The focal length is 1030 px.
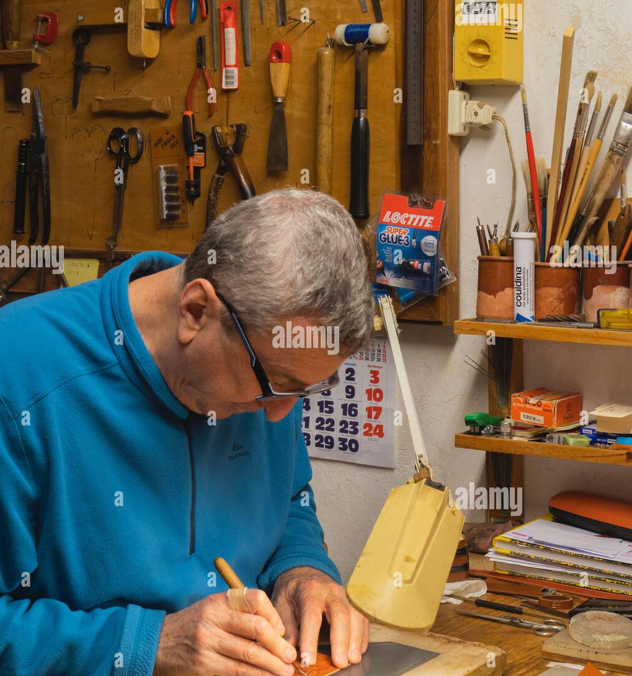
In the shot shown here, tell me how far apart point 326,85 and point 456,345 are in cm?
71

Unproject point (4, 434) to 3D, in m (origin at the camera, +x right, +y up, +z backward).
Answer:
(-0.42, -0.13, -1.40)

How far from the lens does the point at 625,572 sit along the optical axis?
194cm

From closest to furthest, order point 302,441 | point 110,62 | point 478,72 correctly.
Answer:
point 302,441, point 478,72, point 110,62

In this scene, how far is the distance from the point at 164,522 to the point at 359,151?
4.06ft

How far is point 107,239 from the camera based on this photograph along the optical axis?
293 centimetres

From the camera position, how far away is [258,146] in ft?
8.78

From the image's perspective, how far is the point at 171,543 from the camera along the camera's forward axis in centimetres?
154

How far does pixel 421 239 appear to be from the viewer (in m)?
2.38

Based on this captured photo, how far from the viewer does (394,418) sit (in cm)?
260

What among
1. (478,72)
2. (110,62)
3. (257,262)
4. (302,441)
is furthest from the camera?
(110,62)

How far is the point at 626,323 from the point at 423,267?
0.52 metres

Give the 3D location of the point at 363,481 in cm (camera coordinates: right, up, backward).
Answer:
(12, -37, -266)

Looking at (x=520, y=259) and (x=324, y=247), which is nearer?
(x=324, y=247)

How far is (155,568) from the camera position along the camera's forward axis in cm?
151

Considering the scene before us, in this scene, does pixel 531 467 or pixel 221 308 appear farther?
pixel 531 467

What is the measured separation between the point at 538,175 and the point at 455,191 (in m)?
0.22

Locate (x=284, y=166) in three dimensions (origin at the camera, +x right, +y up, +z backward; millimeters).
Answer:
(-80, 435, -2628)

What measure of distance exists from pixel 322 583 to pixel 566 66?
1160mm

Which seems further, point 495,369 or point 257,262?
point 495,369

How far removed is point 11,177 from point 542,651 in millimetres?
2189

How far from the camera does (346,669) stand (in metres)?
1.48

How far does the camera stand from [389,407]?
261 cm
